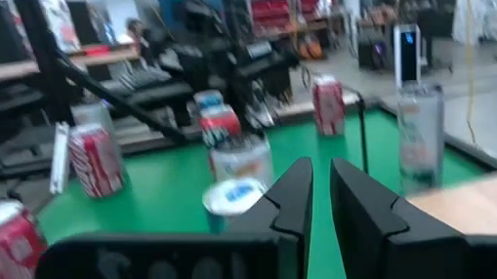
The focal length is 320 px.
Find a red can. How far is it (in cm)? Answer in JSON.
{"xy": [98, 167], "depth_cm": 53.8}
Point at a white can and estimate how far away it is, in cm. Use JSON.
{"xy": [241, 157], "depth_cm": 28.2}
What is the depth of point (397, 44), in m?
2.327
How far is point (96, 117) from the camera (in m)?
0.586
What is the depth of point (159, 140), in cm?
77.8
